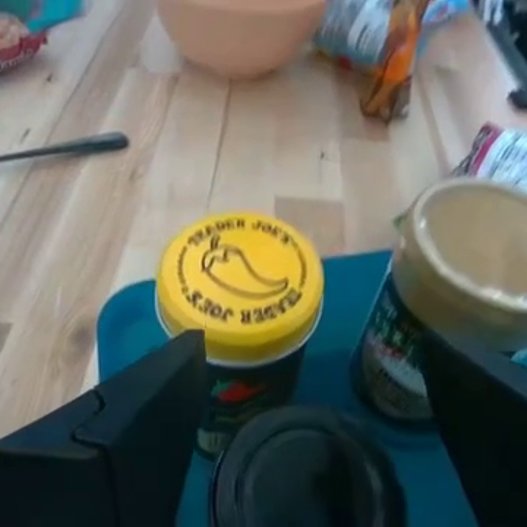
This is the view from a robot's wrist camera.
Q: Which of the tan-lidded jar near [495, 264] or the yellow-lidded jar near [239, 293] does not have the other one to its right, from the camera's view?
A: The tan-lidded jar
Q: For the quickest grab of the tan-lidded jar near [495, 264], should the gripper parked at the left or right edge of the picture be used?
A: Right
